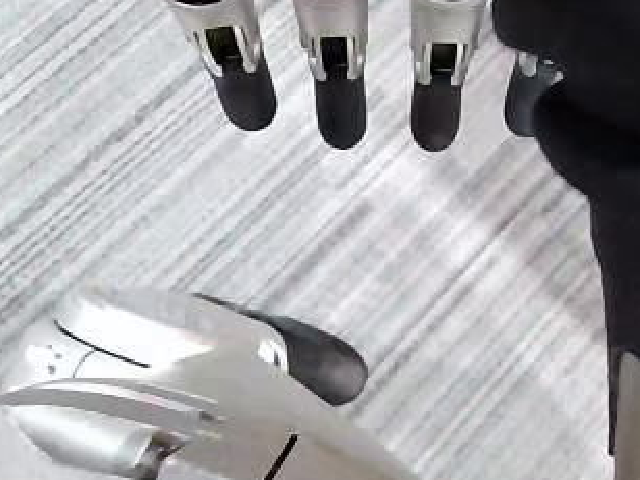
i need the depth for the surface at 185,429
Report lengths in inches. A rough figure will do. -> 6in
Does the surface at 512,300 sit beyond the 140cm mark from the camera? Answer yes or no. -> no
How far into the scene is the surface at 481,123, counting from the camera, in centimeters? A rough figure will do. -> 61cm
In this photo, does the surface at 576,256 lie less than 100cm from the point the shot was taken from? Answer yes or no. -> yes
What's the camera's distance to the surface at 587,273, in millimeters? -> 589mm
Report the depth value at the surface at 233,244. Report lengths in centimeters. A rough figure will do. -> 58cm
